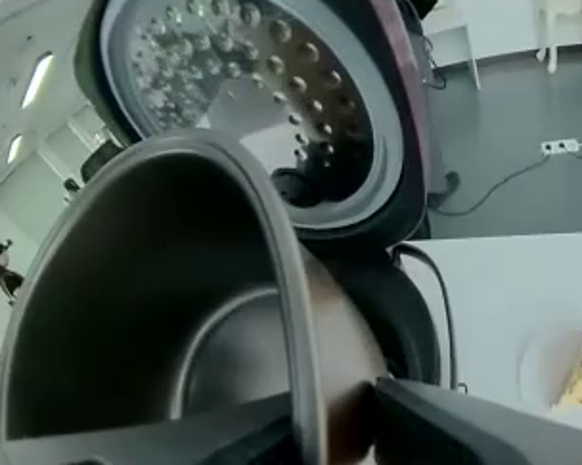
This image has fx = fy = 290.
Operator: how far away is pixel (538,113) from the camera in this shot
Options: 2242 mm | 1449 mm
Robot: 1449 mm
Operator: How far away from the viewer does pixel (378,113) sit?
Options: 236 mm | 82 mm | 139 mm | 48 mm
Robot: 139 mm
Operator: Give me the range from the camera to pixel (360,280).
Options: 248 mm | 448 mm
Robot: 248 mm
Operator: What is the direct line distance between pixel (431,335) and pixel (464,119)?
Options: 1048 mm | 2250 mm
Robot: 2250 mm
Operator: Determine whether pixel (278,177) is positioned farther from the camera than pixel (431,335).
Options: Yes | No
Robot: Yes
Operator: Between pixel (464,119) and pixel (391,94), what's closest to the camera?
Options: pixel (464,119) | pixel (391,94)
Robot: pixel (391,94)
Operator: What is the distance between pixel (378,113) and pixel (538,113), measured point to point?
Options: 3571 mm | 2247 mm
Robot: 2247 mm
